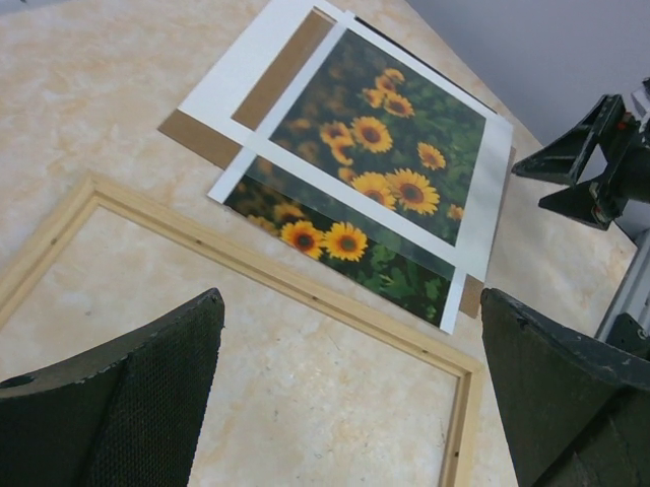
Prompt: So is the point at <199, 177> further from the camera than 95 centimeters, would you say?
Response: No

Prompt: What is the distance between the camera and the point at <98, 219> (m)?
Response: 0.403 meters from the camera.

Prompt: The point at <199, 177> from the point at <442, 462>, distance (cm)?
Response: Somewhere around 37.2 centimeters.

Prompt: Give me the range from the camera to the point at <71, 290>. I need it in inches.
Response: I'd estimate 14.7 inches.

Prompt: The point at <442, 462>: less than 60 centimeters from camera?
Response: Yes

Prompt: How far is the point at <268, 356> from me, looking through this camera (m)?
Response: The point at <268, 356> sits about 0.404 meters away.

